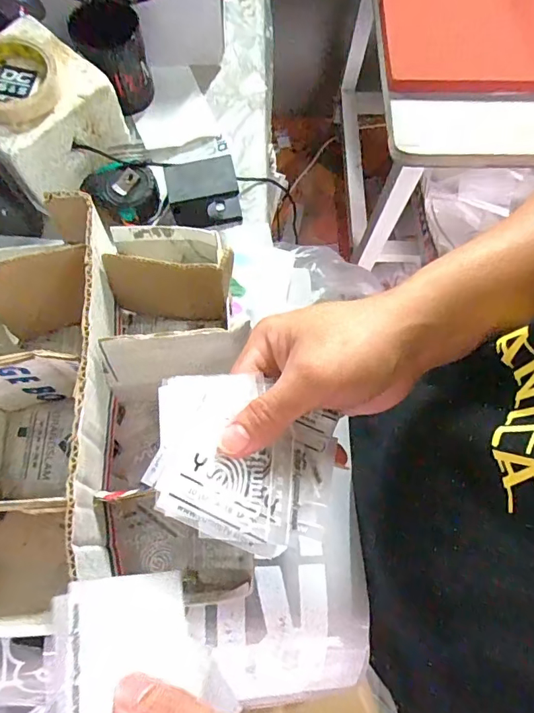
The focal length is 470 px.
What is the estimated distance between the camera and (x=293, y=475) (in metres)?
0.24

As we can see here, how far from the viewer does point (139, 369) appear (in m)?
0.35

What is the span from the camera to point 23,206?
53.1 cm

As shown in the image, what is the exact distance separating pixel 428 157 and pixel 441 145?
0.02m

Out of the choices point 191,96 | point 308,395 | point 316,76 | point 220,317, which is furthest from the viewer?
point 316,76

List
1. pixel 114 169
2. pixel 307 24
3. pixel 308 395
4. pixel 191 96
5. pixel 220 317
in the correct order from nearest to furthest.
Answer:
pixel 308 395
pixel 220 317
pixel 114 169
pixel 191 96
pixel 307 24

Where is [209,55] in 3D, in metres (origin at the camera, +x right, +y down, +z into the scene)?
(-0.078, -0.409, 0.632)

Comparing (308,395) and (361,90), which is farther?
(361,90)

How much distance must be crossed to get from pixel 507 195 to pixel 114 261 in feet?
3.34

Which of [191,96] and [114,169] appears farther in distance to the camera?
[191,96]

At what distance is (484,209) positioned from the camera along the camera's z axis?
3.599 feet

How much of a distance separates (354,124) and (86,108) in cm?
105.5

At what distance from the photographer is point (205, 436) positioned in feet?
0.79

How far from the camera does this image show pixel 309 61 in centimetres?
127.0

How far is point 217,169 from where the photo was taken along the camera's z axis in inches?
21.10

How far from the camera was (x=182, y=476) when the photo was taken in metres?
0.23

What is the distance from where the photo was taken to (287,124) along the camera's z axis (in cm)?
142.8

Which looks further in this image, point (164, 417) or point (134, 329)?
point (134, 329)

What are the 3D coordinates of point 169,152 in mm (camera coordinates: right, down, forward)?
(-126, -264, 602)

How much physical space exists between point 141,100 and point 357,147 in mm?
799

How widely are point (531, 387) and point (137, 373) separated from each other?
10.24 inches

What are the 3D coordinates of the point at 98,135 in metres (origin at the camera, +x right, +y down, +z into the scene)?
(-0.195, -0.255, 0.539)

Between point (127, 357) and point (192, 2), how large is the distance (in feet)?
1.63
